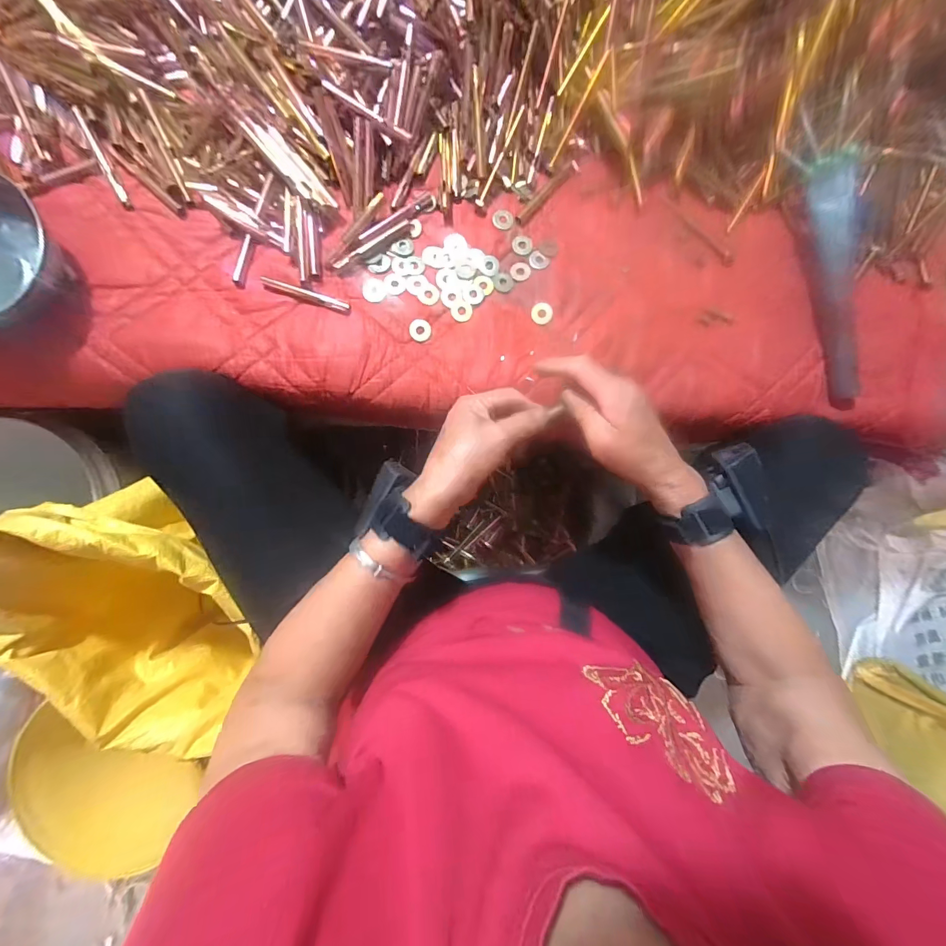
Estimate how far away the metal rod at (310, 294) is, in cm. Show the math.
Edges: (261, 282), (350, 309)
Real size ≈ 9.3 cm
Size in the image = √((350 − 261)² + (309 − 282)²) = 93 px
Focal length ≈ 400 px
Distance from the camera = focal length × real size ÷ size in the image = 400 × 9.3 ÷ 93 = 40.0 cm
